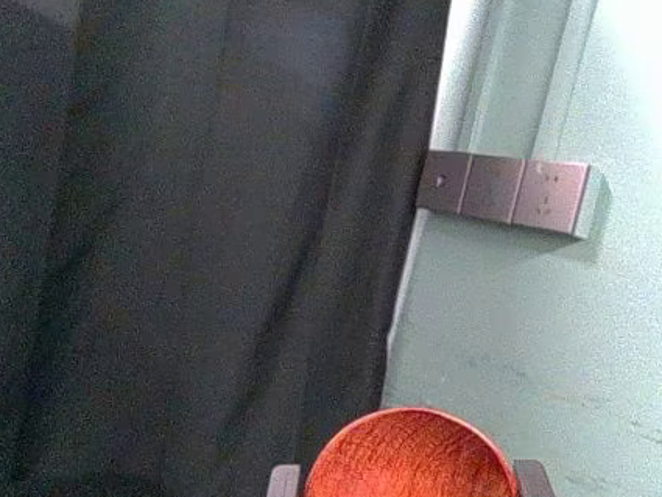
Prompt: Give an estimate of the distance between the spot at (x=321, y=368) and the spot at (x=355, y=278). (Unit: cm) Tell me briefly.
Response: That's roughly 15.0 cm.

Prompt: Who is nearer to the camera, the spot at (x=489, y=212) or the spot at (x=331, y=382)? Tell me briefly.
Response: Going with the spot at (x=489, y=212).

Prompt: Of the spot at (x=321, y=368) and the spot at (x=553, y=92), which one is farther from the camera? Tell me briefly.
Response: I'd go with the spot at (x=321, y=368).

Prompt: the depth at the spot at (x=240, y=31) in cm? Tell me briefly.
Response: I'd estimate 80.4 cm.

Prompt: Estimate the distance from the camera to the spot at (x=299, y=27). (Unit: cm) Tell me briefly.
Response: 83.9 cm or so.

